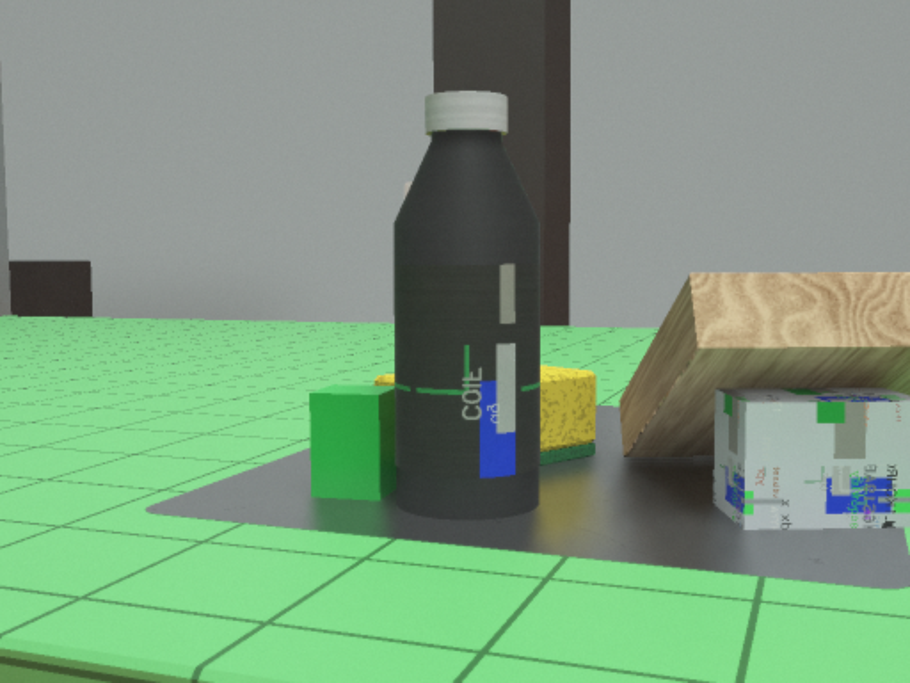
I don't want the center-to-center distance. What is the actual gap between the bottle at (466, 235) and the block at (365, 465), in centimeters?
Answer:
roughly 0.6 centimetres
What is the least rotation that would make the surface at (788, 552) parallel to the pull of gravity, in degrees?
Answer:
roughly 90°
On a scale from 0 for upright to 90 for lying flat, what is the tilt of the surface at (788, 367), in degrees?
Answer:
roughly 64°
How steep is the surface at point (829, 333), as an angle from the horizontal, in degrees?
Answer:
roughly 64°
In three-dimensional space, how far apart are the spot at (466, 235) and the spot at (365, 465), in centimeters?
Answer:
roughly 9.9 centimetres
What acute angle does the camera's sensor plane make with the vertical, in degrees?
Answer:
roughly 5°
